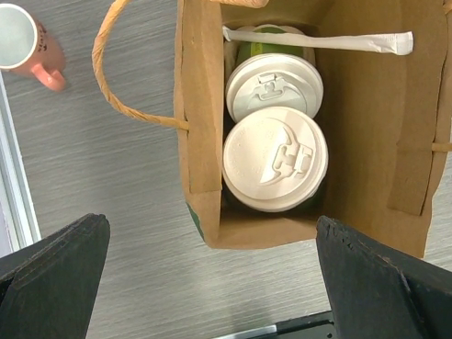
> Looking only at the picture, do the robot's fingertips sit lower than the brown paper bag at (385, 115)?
Yes.
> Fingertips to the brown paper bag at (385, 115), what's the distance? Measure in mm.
Approximately 166 mm.
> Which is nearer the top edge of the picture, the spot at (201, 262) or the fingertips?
The fingertips.
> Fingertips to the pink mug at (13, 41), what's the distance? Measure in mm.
Approximately 382 mm.
